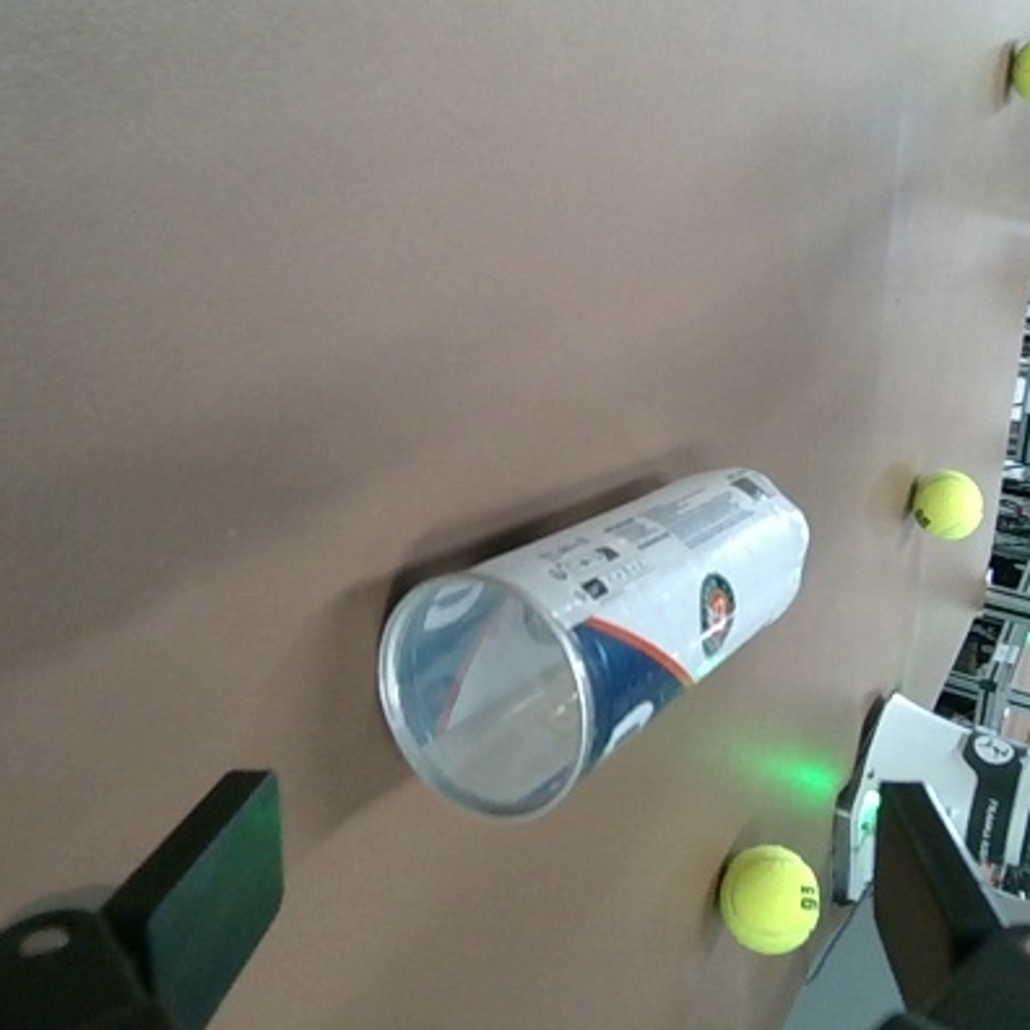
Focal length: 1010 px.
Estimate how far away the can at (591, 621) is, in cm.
33.0
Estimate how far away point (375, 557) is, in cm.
30.2
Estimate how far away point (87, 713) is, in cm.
22.3
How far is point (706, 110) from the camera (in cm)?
43.8
